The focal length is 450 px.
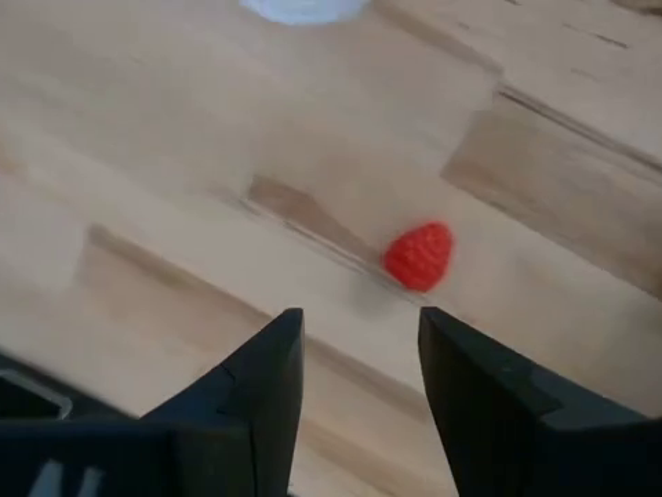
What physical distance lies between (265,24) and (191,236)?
0.091 metres

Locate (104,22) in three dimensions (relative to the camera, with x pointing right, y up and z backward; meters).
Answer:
(-0.086, 0.085, -0.167)

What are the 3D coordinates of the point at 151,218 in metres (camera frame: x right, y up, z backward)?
(-0.078, 0.013, -0.194)

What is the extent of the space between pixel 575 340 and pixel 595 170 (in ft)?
0.236

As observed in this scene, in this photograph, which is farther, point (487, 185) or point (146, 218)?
point (146, 218)

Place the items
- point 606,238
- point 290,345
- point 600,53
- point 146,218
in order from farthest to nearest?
point 146,218 > point 606,238 > point 600,53 > point 290,345

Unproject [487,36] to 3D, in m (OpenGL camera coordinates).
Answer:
(0.053, 0.072, -0.154)

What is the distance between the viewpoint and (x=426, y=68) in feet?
0.524

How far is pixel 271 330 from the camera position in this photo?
9.1 cm

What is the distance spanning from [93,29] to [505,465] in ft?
0.634

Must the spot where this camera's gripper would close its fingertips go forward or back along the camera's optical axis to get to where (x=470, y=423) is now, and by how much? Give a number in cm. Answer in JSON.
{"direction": "back", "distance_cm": 3.2}

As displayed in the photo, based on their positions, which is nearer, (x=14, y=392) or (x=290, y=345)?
(x=290, y=345)

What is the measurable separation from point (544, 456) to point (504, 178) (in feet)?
0.427

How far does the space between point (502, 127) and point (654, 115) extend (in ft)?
0.166

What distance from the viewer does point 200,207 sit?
0.189 meters

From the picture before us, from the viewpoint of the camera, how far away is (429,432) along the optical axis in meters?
0.217

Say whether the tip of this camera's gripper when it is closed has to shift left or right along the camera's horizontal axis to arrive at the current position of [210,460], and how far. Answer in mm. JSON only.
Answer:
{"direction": "left", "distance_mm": 21}

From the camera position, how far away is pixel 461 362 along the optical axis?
8.0cm

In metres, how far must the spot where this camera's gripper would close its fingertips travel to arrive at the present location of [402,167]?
0.083

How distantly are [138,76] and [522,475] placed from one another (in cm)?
17.9

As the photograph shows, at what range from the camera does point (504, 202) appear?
0.173m

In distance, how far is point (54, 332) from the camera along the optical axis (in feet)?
0.732

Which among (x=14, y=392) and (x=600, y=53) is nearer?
(x=600, y=53)

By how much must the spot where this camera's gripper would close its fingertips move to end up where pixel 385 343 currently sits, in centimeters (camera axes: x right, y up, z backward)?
(1.6, -2.3, -9.2)

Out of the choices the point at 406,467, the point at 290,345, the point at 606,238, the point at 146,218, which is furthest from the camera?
the point at 406,467

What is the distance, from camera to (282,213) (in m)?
0.185

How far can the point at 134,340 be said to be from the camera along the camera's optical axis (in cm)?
21.9
